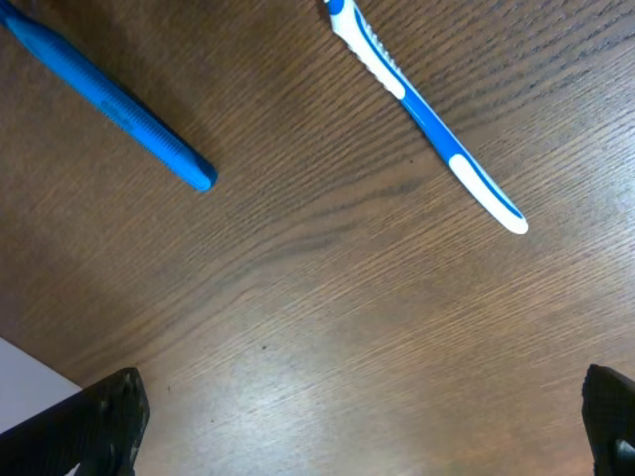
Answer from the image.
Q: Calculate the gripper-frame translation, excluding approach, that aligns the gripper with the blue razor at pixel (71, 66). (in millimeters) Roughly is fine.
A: Left: 110 mm; up: 61 mm
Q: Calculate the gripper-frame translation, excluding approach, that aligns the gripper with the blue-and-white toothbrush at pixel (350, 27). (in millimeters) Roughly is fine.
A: Left: 2 mm; up: 74 mm
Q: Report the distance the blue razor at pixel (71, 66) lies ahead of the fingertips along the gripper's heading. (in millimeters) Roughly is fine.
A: 105 mm
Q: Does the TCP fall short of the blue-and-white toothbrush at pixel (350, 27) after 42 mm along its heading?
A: Yes
